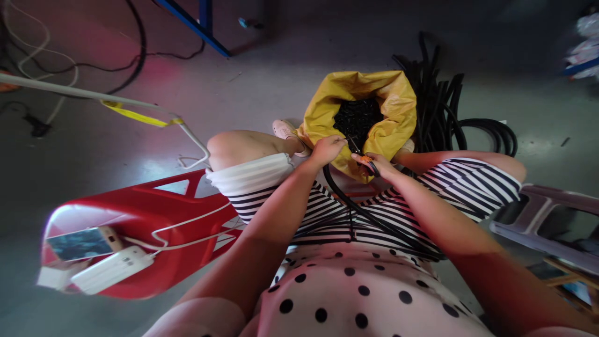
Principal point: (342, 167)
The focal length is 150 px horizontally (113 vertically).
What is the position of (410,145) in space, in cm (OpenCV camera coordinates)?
(32.6, -13.7, 71.0)

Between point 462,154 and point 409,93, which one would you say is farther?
point 409,93

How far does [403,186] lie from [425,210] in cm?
7.2

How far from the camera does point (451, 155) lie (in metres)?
0.403

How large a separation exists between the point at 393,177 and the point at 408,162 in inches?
10.57

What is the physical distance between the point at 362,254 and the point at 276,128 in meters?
0.736

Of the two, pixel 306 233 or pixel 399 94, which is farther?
pixel 399 94

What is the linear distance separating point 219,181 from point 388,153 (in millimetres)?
592

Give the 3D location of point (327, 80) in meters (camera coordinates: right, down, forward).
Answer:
(-0.051, -0.391, 0.510)

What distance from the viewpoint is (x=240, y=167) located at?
27.6 cm

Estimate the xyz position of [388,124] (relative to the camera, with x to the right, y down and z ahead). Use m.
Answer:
(0.177, -0.213, 0.562)

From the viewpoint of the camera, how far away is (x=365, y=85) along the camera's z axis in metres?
0.566

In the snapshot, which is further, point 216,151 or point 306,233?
point 306,233

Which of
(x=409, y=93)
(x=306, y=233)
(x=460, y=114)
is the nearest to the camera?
(x=306, y=233)

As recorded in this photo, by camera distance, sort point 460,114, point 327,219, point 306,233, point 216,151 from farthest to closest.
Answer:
point 460,114
point 327,219
point 306,233
point 216,151

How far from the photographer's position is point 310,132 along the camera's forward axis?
0.494m

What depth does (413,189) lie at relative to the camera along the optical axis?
0.315 meters

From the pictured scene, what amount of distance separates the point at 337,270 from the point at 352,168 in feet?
1.326

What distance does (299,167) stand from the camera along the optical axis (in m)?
0.324

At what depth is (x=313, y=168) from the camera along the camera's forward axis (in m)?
0.329

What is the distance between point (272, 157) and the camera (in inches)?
12.45

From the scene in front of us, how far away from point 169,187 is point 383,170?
1157 millimetres

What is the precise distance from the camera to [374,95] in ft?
2.140
